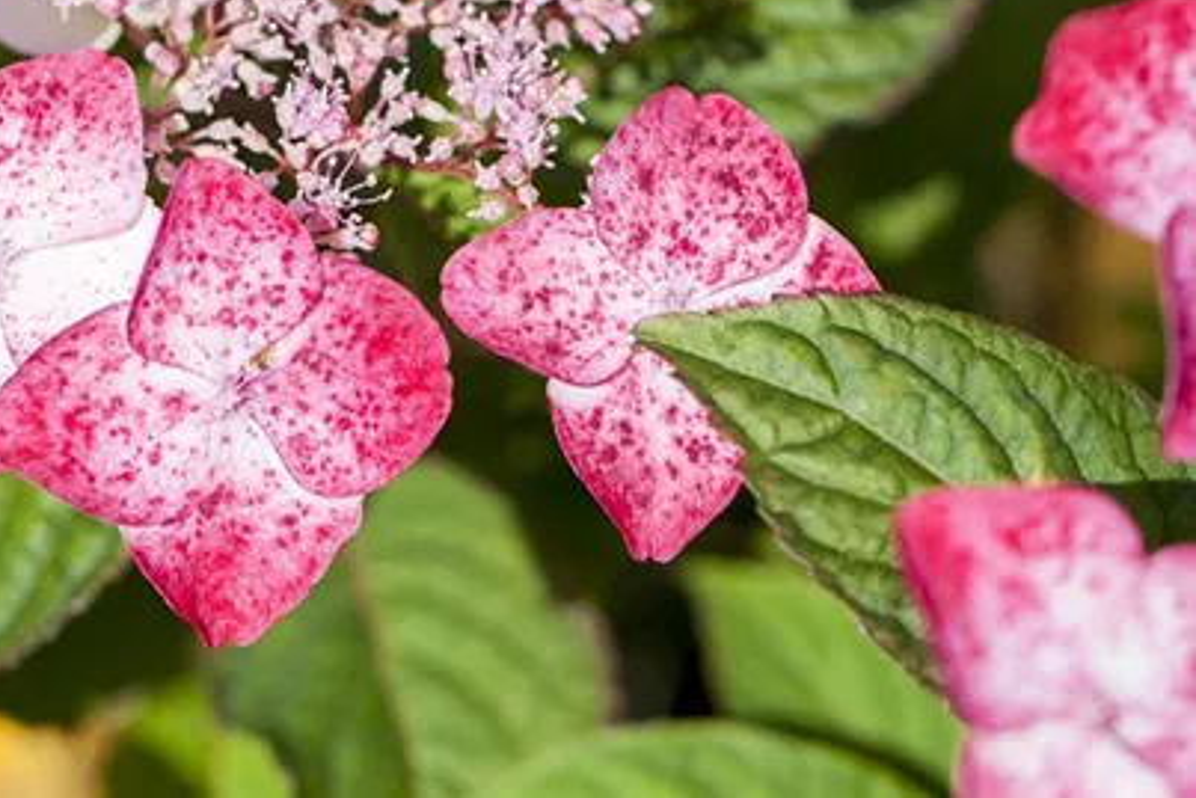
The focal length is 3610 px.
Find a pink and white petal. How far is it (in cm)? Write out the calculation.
Pixel: (1019, 594)
Edges: (995, 487), (1046, 719)
Size in the image = √((1046 − 995)² + (719 − 487)²) = 238 px
True size ≈ 1.6 cm
Depth = focal length × true size / size in the image = 3610 × 1.6 / 238 = 24.3 cm
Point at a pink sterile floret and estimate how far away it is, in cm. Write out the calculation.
Pixel: (232, 401)
Edges: (132, 550), (339, 259)
Size in the image = √((339 − 132)² + (550 − 259)²) = 357 px
True size ≈ 2.6 cm
Depth = focal length × true size / size in the image = 3610 × 2.6 / 357 = 26.3 cm
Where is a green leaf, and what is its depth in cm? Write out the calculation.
Pixel: (909, 428)
Edges: (642, 333), (1194, 476)
Size in the image = √((1194 − 642)² + (476 − 333)²) = 570 px
True size ≈ 4.1 cm
Depth = focal length × true size / size in the image = 3610 × 4.1 / 570 = 26.0 cm
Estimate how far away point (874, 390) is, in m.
0.261
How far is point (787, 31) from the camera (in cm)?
32.4
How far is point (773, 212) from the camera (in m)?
0.268
